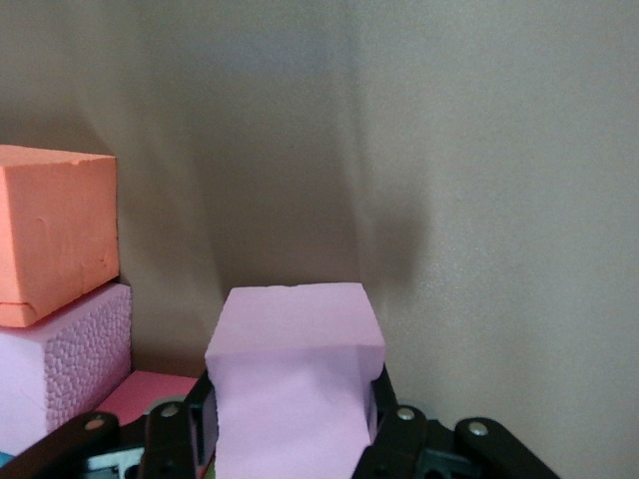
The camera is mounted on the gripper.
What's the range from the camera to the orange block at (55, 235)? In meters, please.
Roughly 0.155 m

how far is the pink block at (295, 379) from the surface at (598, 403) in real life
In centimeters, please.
Roughly 15.7 cm

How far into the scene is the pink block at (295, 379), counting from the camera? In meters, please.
Roughly 0.130 m

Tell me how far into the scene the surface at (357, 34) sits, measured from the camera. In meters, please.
Roughly 0.157 m

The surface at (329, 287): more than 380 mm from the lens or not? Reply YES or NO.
NO

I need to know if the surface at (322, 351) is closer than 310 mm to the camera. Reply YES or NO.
YES

